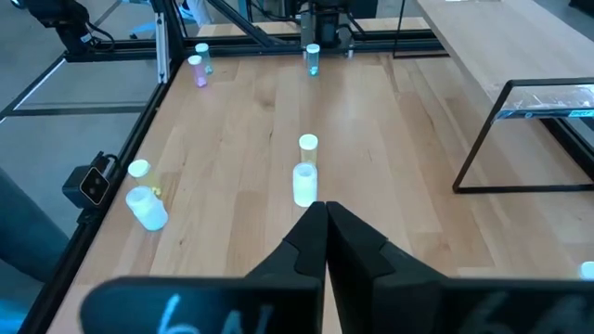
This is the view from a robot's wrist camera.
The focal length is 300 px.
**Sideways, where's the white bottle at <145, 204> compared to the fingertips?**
7.9 in to the left.

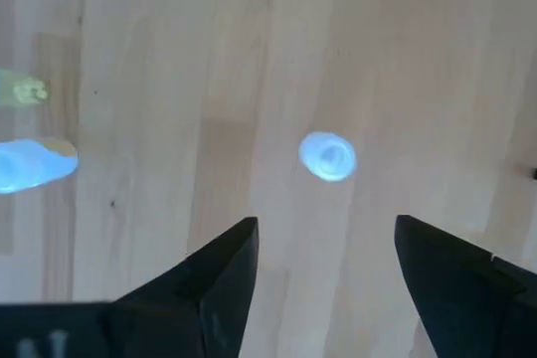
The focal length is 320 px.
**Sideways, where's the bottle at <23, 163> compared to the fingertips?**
7.4 in to the left.

